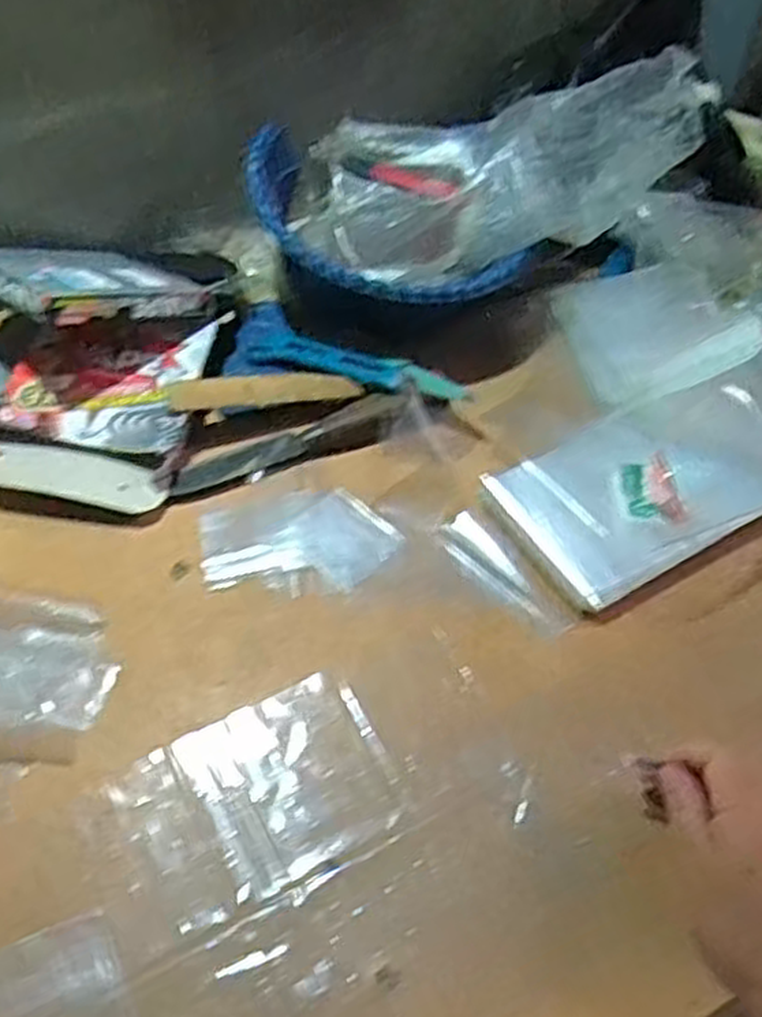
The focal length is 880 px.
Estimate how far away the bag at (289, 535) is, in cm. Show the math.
Opposite edges: (199, 543), (405, 538)
True size ≈ 14.7 cm
Apparent size = √((405 − 199)² + (543 − 538)²) = 206 px
Distance = focal length × true size / apparent size = 880 × 14.7 / 206 = 62.8 cm
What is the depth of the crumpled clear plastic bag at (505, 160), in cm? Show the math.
Opposite edges: (291, 223), (704, 130)
True size ≈ 34.8 cm
Apparent size = √((704 − 291)² + (223 − 130)²) = 423 px
Distance = focal length × true size / apparent size = 880 × 34.8 / 423 = 72.4 cm
